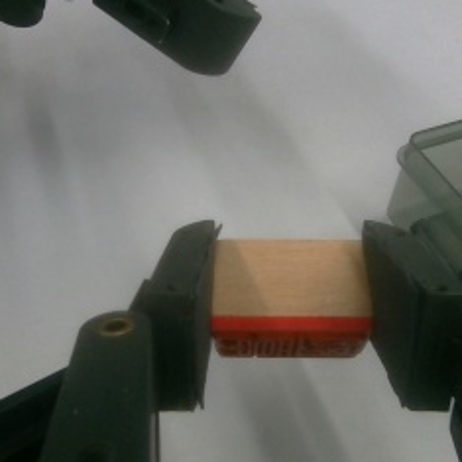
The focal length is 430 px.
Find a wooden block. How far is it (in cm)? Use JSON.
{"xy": [289, 299], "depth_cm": 8.1}
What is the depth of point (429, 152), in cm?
15.5
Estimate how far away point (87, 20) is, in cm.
27.6
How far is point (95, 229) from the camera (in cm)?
17.8
